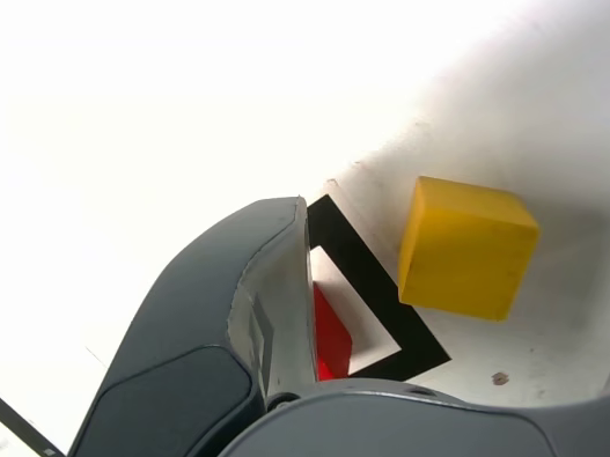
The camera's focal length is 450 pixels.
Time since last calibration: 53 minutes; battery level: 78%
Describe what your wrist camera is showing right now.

A dark grey gripper reaches in from the bottom of the view over a bright white surface. A yellow block sits on the right, and a red object is partly hidden behind the gripper, next to a thick black outline on the surface. Part of another black strip shows in the bottom left corner.

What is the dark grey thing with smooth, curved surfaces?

It looks like part of your own gripper.

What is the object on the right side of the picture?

A yellow block

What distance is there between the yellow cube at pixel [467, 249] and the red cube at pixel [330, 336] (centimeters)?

8.0

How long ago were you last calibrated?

I was last calibrated 53 minutes ago.

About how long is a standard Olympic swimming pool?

An Olympic swimming pool is 50 metres long.

